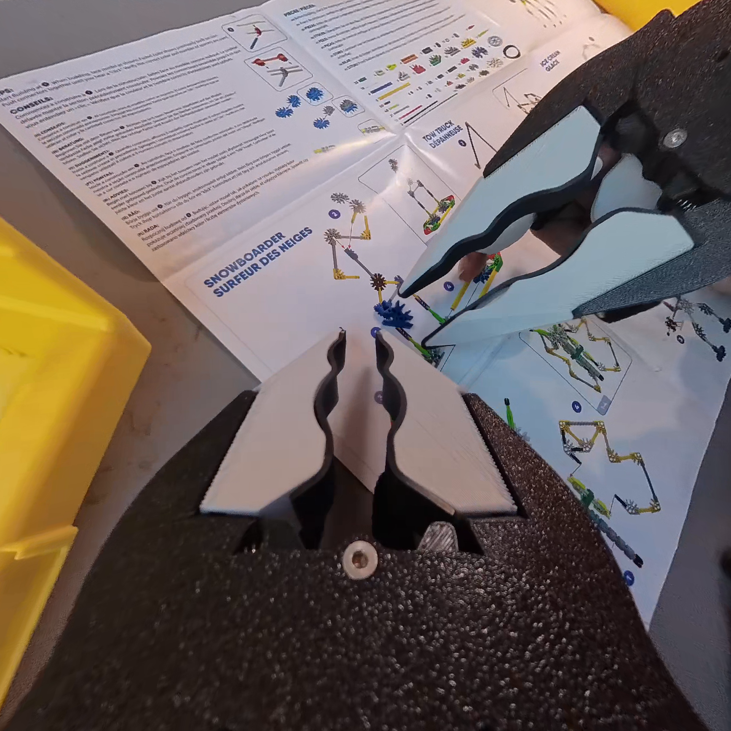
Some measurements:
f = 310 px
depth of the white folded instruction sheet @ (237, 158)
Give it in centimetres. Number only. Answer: 18.1
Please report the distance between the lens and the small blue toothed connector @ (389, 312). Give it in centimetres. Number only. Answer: 17.1
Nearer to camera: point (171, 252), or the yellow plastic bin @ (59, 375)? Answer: yellow plastic bin @ (59, 375)
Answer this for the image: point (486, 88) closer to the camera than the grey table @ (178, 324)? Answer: No
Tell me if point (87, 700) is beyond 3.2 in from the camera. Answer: No
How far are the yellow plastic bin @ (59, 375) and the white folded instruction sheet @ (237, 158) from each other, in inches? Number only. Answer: 6.2
